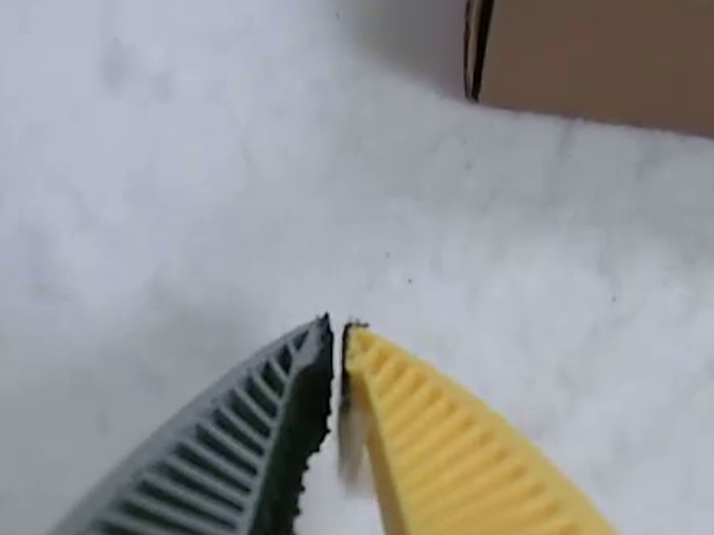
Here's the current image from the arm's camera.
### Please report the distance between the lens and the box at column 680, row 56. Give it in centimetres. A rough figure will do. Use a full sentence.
From the viewpoint of this photo, the box at column 680, row 56 is 15 cm away.

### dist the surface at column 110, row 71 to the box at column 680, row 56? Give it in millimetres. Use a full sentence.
From the surface at column 110, row 71 to the box at column 680, row 56 it is 142 mm.

